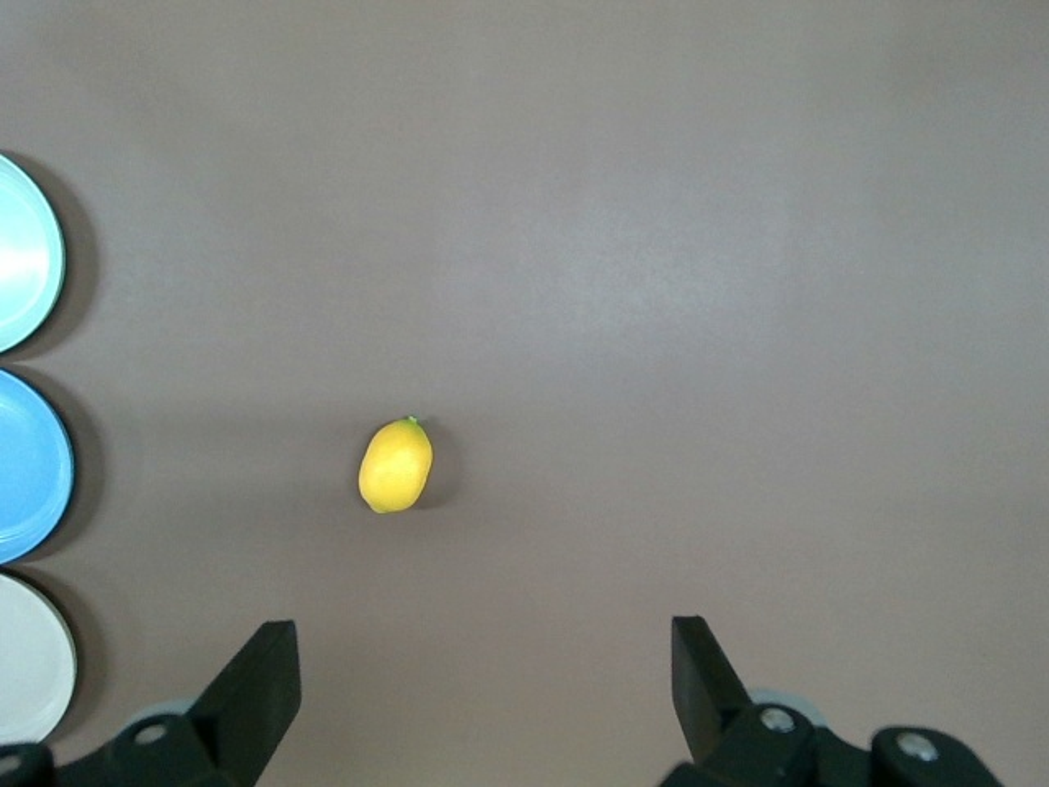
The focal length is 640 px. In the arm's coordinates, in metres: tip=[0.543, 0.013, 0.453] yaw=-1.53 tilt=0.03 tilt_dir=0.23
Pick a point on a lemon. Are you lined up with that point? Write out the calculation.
Lemon: pixel (399, 458)
Going straight down, the gripper lands at: (515, 416)
Offset right in the picture ≈ -0.101 m
Offset up in the picture ≈ -0.028 m
Picture right, in the arm's axes = (cos(yaw), sin(yaw)) = (cos(-1.53), sin(-1.53)) = (0.041, -0.999)
Picture up, in the arm's axes = (-sin(yaw), cos(yaw)) = (0.999, 0.041)
Move = offset right × picture right + offset up × picture up = -0.101 × (0.041, -0.999) + (-0.028) × (0.999, 0.041) = (-0.032, 0.100) m
Target = tip + move = (0.543, 0.013) + (-0.032, 0.100) = (0.511, 0.113) m
Distance to move = √((-0.032)² + 0.100²) = 0.105 m
Lined up (within 0.02 m)? 0.105 ≥ 0.02, so no
